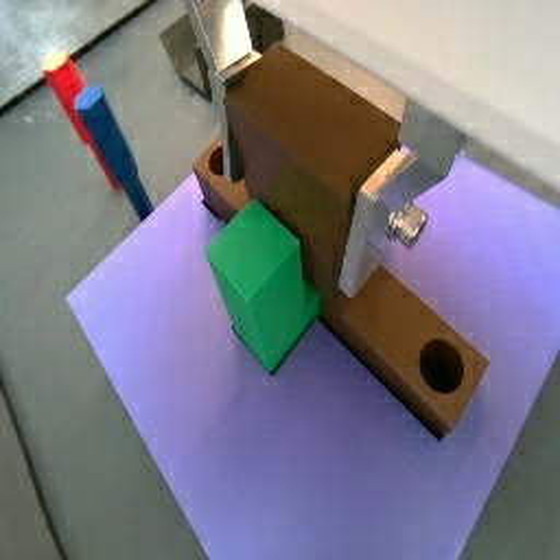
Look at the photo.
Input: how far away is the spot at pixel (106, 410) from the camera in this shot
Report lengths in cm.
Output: 24.5 cm
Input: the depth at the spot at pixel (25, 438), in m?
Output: 0.245 m
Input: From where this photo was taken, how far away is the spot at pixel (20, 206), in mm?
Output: 359 mm
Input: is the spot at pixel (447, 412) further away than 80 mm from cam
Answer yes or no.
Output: yes
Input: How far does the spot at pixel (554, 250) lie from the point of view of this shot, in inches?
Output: 7.4 in
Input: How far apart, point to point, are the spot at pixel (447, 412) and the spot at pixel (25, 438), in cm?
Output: 27.7 cm
